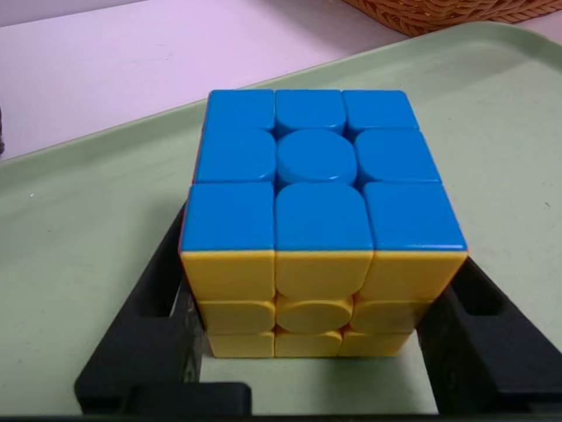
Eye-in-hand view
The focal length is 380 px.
Q: What's the distance to point <249, 355> from the camera position? Answer in a sentence.
A: The distance from the camera to point <249, 355> is 11.3 cm.
Q: I need to know which is nearer the camera, the green tray located at <13, 264> or point <145, 85>. Answer in a sentence.
A: Measured from the camera, the closer of the green tray located at <13, 264> and point <145, 85> is the green tray located at <13, 264>.
Q: What's the camera depth reading for the puzzle cube located at <318, 217>? Answer in a sentence.
A: The camera's distance to the puzzle cube located at <318, 217> comes out to 8.1 cm.
Q: Is the distance from the camera to point <529, 228> smaller than the distance from the camera to point <166, 52>? Return a boolean.
A: true
Q: Can you measure point <0, 325> to the green tray located at <13, 264>? Answer in a sentence.
A: Measured in 3D, the distance from point <0, 325> to the green tray located at <13, 264> is 2.3 cm.
Q: I'd like to know the distance between point <529, 228> and point <166, 52>. Answer in a sentence.
A: The direct distance between point <529, 228> and point <166, 52> works out to 21.8 cm.
Q: Along the viewing direction, how far away is point <286, 384>? Answer in a sentence.
A: Relative to the camera, point <286, 384> sits at a depth of 10.8 cm.
